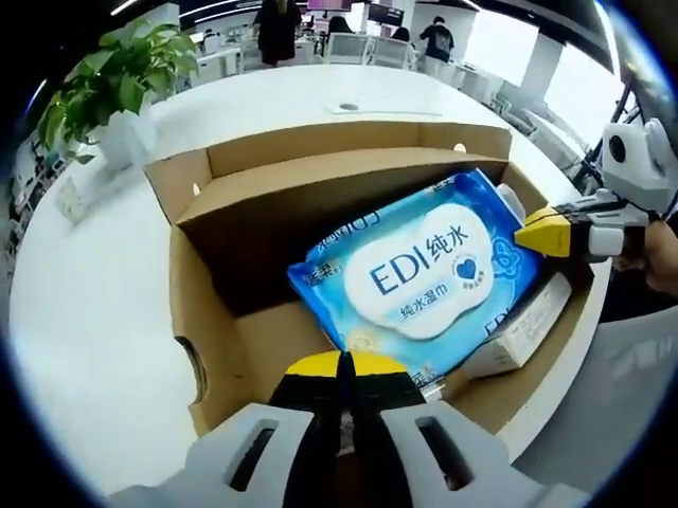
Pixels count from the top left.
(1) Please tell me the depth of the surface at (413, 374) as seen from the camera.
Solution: Approximately 4.7 inches.
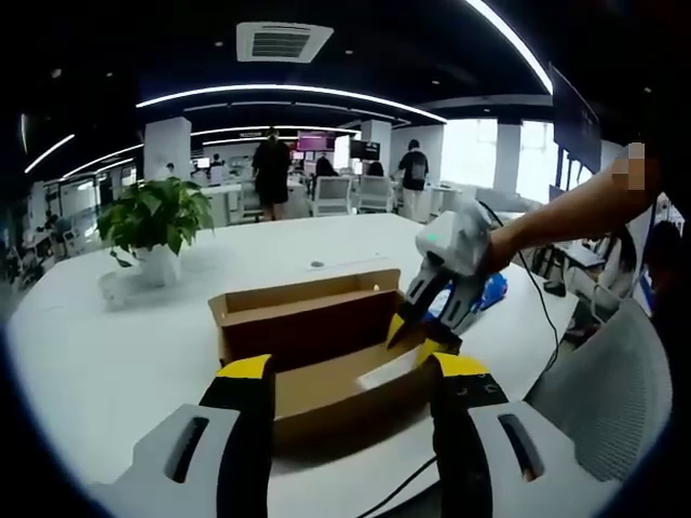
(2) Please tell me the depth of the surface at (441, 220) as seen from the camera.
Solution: Approximately 8.9 inches.
